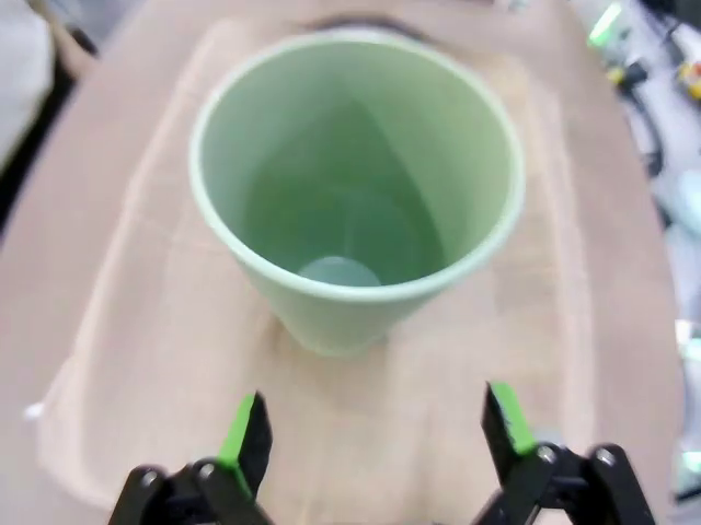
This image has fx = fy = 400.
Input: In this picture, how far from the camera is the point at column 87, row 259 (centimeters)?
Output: 24.6 centimeters
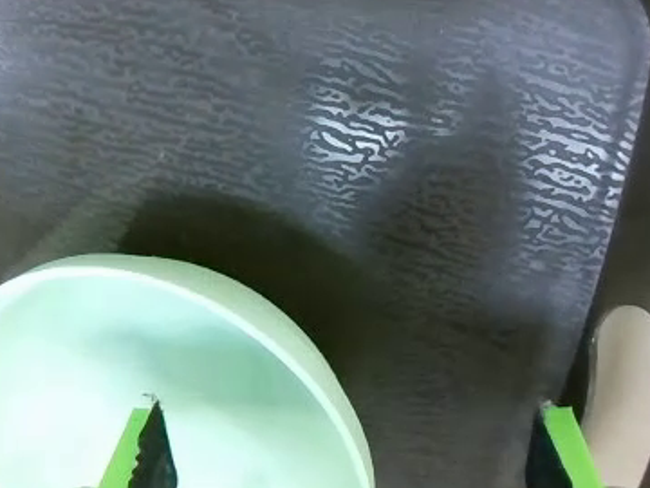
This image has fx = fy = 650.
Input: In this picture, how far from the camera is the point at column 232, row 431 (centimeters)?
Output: 18.3 centimeters
